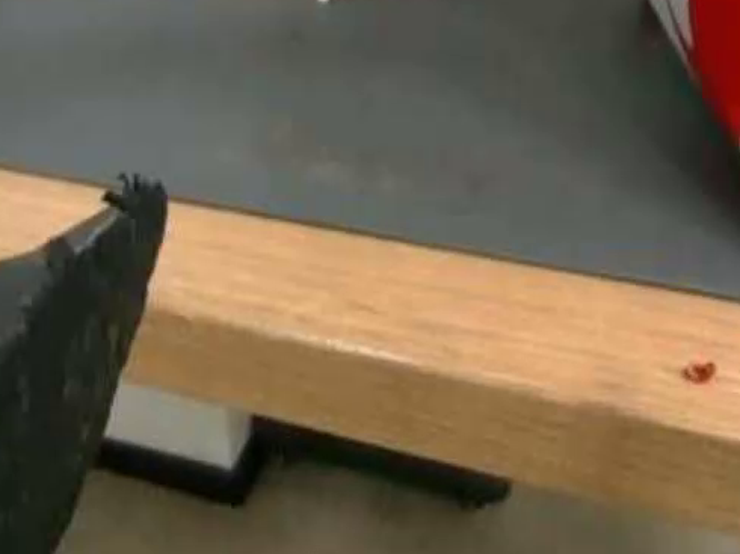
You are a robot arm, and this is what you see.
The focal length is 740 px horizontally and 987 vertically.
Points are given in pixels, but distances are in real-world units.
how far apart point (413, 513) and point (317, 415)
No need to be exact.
Around 1010 mm

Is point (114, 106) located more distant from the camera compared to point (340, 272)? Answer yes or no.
Yes

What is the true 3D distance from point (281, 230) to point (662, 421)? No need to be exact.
Around 123 mm

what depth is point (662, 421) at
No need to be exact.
Around 170 mm

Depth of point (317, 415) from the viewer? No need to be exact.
Around 202 mm

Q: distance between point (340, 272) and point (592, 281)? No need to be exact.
Around 75 mm

